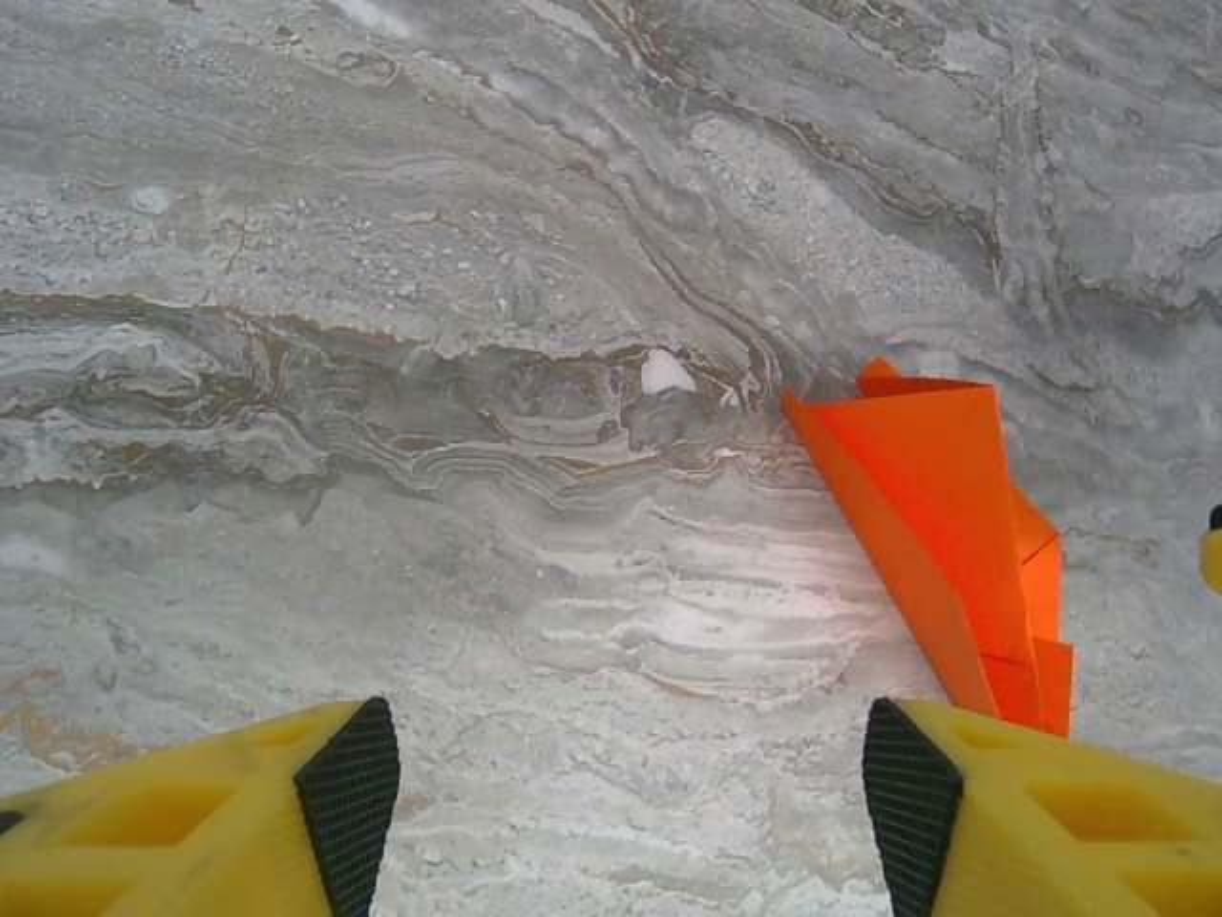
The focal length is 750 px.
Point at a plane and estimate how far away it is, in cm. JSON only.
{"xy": [946, 505], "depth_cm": 25.2}
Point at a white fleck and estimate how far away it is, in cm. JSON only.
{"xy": [667, 373], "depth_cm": 28.2}
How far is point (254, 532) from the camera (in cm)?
21.9
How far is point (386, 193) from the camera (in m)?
0.27
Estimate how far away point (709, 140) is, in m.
0.33
